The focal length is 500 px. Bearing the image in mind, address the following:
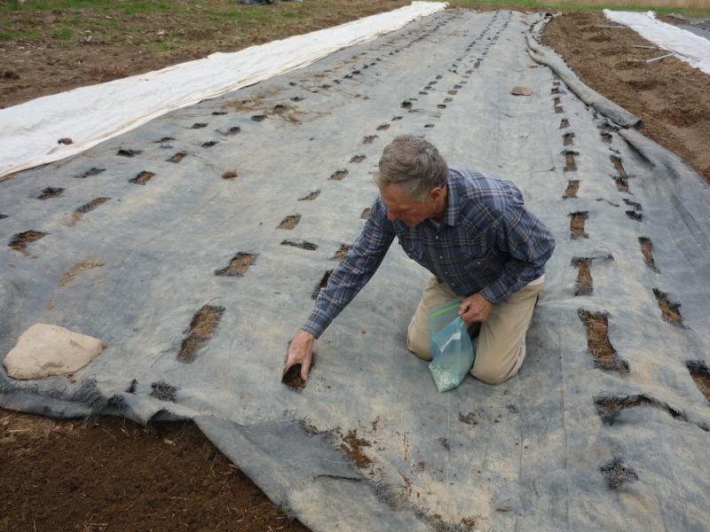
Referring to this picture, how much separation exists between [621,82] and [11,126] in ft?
25.4

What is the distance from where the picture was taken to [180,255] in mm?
2959

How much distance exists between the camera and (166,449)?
6.12 feet

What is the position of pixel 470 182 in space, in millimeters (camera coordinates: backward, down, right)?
(-1884, -319, 440)

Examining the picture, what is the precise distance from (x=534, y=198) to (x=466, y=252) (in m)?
2.10

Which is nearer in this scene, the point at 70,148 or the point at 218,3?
the point at 70,148

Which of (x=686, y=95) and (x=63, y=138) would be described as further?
(x=686, y=95)

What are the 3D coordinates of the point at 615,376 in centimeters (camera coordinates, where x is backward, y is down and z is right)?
(-205, 46, 108)

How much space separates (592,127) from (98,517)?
518 centimetres

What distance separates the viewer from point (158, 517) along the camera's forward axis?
5.51 feet

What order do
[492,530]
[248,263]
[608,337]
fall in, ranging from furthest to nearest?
[248,263] > [608,337] > [492,530]

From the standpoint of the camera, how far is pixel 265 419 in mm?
1906

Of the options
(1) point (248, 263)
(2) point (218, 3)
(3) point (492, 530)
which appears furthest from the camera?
(2) point (218, 3)

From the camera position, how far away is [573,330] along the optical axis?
2328 millimetres

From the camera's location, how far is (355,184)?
12.4 feet

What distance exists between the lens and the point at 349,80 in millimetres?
6367

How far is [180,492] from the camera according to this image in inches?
68.8

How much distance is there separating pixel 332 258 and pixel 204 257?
0.76 metres

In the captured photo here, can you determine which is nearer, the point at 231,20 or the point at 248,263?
the point at 248,263

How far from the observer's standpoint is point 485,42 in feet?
31.4

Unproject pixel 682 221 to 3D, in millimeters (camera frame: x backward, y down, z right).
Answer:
(-3357, -304, 2216)

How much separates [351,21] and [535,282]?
11.4 m

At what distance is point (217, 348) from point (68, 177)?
7.36 feet
